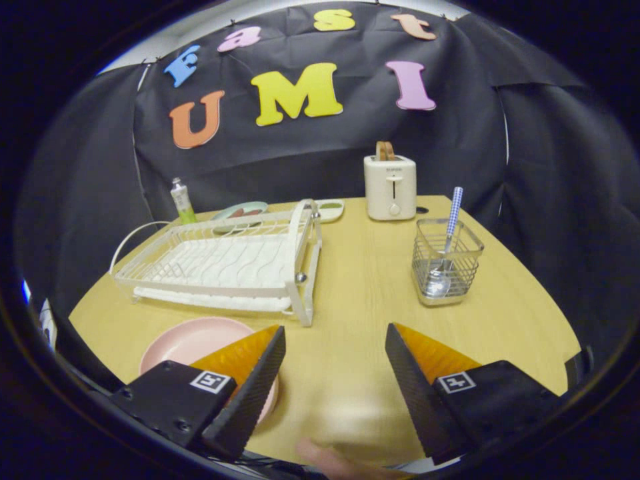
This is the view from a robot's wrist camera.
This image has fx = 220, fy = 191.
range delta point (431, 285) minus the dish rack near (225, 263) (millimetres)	-163
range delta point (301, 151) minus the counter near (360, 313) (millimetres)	487
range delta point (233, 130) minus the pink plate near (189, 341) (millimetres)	500
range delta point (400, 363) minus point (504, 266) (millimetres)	-189
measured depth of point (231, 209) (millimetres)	757
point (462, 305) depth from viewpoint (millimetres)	242
